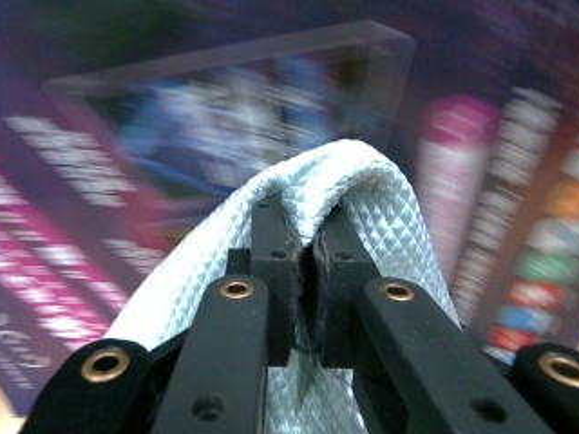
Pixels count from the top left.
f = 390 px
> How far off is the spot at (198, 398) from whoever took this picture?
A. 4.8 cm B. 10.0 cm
A. 4.8 cm
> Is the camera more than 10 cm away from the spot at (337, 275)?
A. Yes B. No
B. No
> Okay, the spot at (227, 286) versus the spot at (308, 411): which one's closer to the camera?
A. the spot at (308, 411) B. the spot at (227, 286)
B. the spot at (227, 286)
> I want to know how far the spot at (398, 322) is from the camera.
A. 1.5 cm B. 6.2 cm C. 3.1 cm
B. 6.2 cm
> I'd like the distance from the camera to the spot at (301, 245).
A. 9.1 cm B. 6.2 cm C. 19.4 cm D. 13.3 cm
A. 9.1 cm
